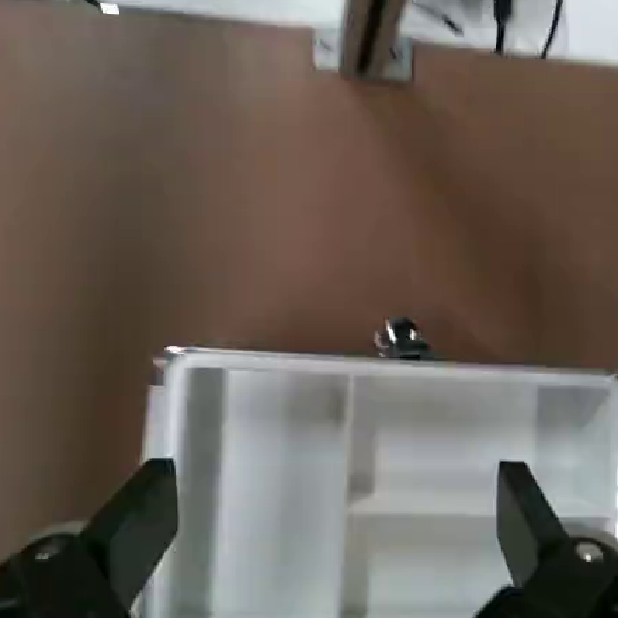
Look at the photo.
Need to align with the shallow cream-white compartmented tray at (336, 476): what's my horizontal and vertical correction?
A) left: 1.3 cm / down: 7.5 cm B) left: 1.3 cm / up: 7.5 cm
A)

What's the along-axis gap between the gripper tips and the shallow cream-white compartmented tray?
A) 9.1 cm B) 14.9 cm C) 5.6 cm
B)

